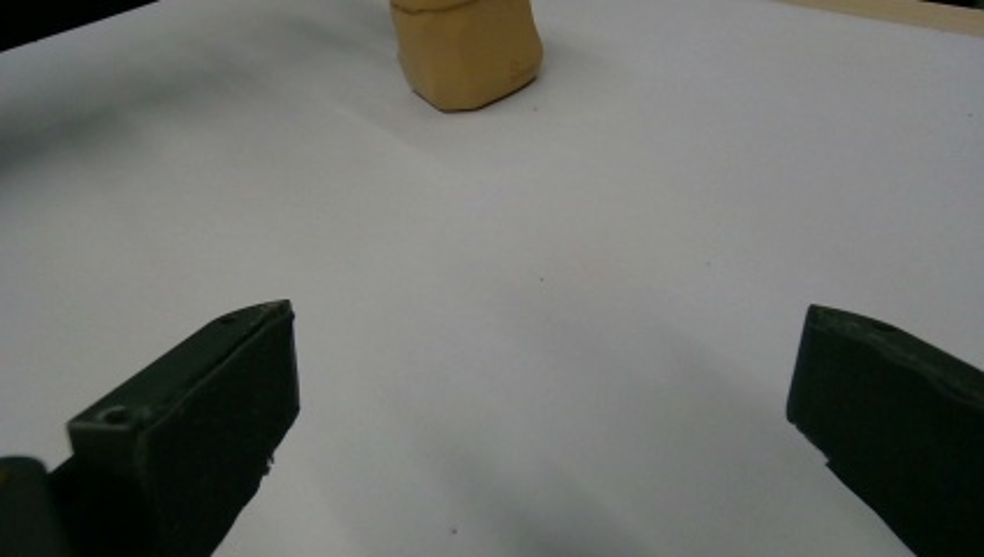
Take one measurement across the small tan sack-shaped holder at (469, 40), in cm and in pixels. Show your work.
True span ≈ 8.2 cm
Edge pixels: (400, 55), (541, 55)
Span in the image = 541 - 400 = 141 px
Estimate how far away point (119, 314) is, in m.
0.22
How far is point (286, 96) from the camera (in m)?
0.34
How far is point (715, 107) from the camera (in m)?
0.26
